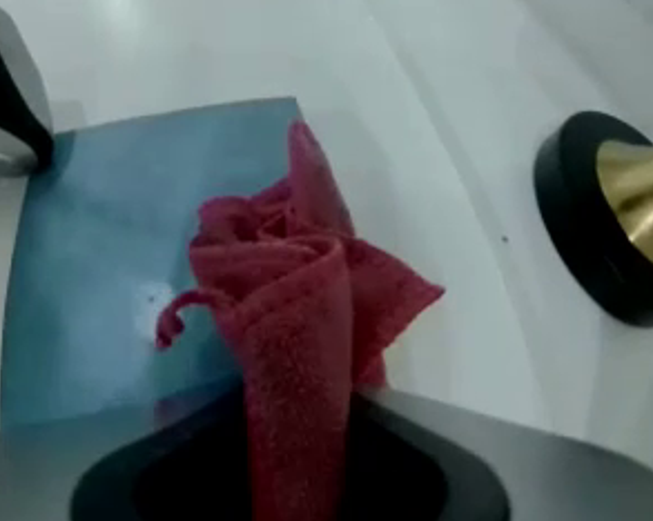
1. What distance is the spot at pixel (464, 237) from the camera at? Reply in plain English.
Somewhere near 6.2in.
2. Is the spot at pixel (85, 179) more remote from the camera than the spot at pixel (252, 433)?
yes
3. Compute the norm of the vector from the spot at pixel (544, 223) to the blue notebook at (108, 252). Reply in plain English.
The distance is about 8.3in.
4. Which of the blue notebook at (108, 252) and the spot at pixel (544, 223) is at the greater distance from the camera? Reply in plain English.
The spot at pixel (544, 223), I'd say.
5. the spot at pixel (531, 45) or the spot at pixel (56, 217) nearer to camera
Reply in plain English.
The nearer one is the spot at pixel (56, 217).
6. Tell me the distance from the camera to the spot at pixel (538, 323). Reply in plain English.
That's 5.7in.
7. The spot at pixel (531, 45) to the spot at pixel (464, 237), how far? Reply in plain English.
About 8.3in, straight-line.
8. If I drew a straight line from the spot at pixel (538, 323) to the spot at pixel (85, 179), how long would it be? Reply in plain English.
Estimated: 8.9in.
